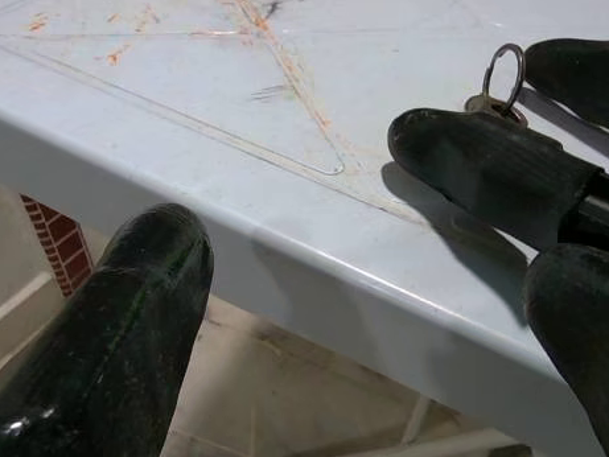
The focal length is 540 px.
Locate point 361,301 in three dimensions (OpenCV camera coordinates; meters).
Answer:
(0.016, 0.021, 0.152)

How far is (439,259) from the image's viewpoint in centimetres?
15.4

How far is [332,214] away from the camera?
164 millimetres

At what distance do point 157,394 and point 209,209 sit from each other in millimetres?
93

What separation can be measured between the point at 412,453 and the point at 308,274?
0.633 meters

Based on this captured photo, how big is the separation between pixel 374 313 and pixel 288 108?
0.286 feet

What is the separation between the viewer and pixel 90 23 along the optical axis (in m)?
0.231

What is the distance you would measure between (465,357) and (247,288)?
0.072 meters

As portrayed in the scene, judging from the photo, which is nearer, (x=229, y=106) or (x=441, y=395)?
(x=441, y=395)

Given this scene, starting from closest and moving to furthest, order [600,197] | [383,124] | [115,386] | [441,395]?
[115,386], [600,197], [441,395], [383,124]

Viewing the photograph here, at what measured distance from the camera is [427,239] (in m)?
0.159

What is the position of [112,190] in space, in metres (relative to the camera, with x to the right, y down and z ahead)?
(-0.063, -0.012, 0.180)

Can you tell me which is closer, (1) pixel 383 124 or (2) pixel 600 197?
(2) pixel 600 197

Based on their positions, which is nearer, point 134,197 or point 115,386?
point 115,386

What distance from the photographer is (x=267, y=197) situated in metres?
0.168

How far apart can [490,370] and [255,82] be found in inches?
5.33

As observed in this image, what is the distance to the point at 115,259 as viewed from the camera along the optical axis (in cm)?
7.9

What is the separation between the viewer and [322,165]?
179 mm

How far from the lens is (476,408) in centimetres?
15.6

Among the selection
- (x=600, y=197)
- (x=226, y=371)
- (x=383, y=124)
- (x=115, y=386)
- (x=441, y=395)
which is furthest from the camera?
(x=226, y=371)

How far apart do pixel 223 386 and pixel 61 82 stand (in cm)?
75.3

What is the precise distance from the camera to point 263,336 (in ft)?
3.079

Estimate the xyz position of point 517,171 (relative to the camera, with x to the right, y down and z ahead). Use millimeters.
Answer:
(53, -14, 130)
